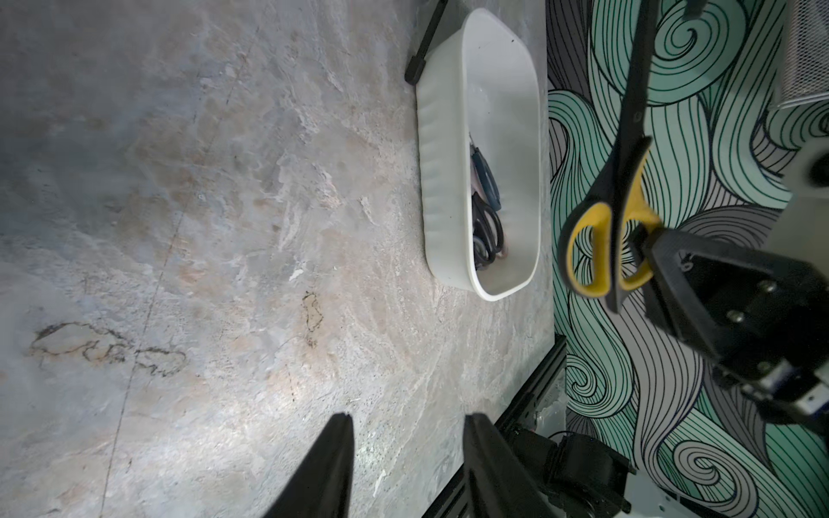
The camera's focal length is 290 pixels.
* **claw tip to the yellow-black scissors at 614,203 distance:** 173 millimetres
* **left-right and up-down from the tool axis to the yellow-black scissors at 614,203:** 126 millimetres right, 38 millimetres up
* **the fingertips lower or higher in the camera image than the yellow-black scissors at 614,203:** lower
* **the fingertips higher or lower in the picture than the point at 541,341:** lower
